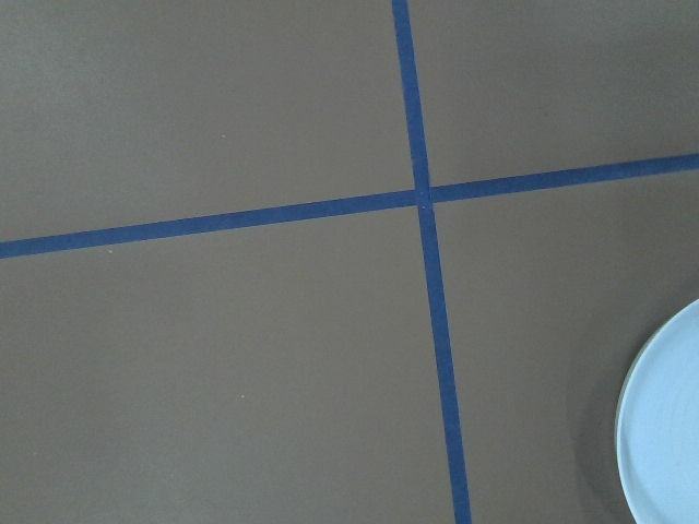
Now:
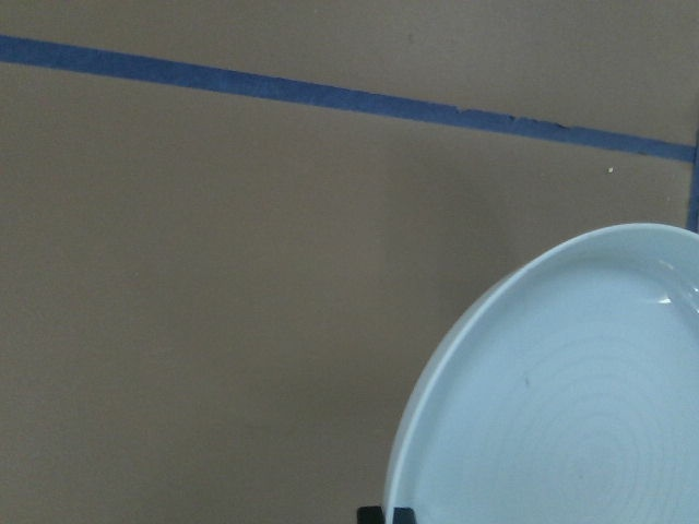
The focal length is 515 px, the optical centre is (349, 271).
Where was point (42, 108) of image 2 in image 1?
[514, 219]
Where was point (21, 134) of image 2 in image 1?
[505, 237]
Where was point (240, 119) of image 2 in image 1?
[637, 195]
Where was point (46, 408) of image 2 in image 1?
[543, 411]
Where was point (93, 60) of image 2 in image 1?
[539, 181]
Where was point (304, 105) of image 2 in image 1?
[680, 174]
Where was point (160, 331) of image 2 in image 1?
[607, 351]
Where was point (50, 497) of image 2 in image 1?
[554, 472]
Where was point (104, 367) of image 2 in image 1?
[574, 380]
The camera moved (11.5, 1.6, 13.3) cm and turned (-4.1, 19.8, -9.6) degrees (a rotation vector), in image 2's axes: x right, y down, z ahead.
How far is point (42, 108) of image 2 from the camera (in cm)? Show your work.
Match in image 1: (514, 219)
Lens distortion: small
Corrected for the turn = (514, 219) rotated by (4.1, -19.8, 9.6) degrees = (341, 197)
Shift in x = 341 − 42 = 299 px
Pixels from centre = 341 − 349 = -8 px
Depth = (focal length × move right − pixels from centre × move ahead) ÷ shift = (515 × 11.5 − (-8) × 13.3) ÷ 299 = (5922.5 − (-106.4)) ÷ 299 = 6028.9 ÷ 299 = 20.2 cm
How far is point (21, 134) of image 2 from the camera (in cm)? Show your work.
Match in image 1: (505, 237)
Lens distortion: small
Corrected for the turn = (505, 237) rotated by (4.1, -19.8, 9.6) degrees = (330, 213)
Shift in x = 330 − 21 = 309 px
Pixels from centre = 330 − 349 = -19 px
Depth = (focal length × move right − pixels from centre × move ahead) ÷ shift = (515 × 11.5 − (-19) × 13.3) ÷ 309 = (5922.5 − (-252.7)) ÷ 309 = 6175.2 ÷ 309 = 20.0 cm
